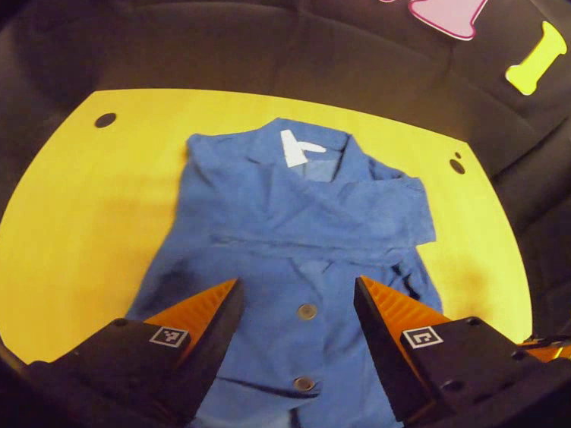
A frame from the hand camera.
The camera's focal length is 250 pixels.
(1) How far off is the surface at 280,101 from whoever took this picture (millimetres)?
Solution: about 511 millimetres
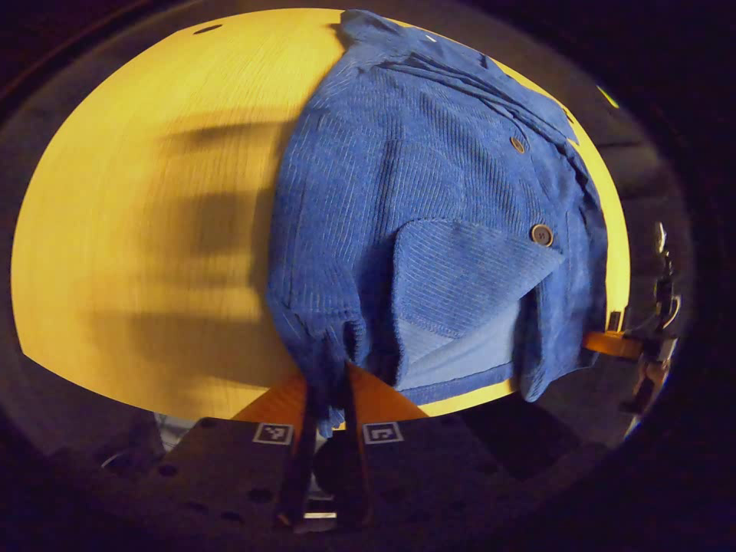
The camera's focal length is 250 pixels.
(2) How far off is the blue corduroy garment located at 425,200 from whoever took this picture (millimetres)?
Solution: about 164 millimetres
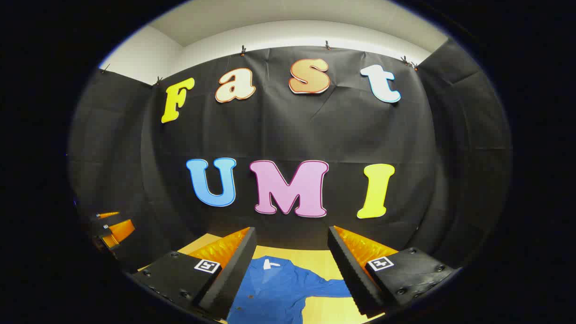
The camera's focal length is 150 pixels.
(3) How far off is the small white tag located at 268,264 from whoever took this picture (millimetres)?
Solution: about 592 millimetres
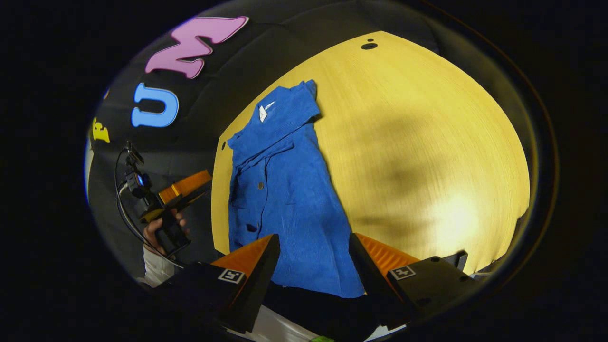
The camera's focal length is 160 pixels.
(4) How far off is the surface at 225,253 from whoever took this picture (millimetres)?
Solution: about 546 millimetres
